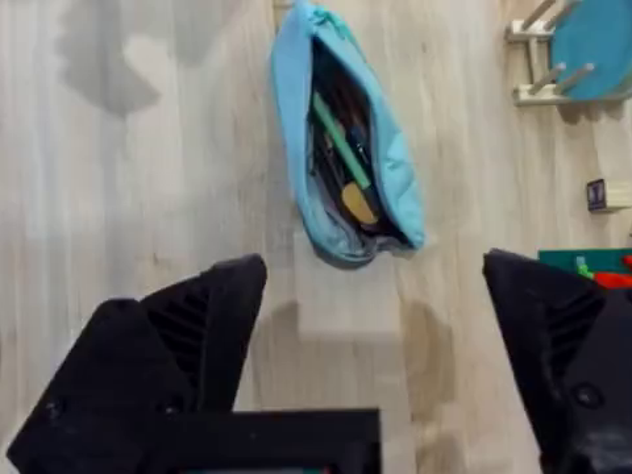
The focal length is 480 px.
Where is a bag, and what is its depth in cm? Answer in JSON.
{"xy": [353, 179], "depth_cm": 42.3}
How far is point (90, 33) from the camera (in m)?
0.43
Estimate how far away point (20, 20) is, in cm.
42.5
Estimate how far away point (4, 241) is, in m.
0.40
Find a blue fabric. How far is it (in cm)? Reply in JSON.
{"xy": [311, 21], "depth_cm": 36.5}
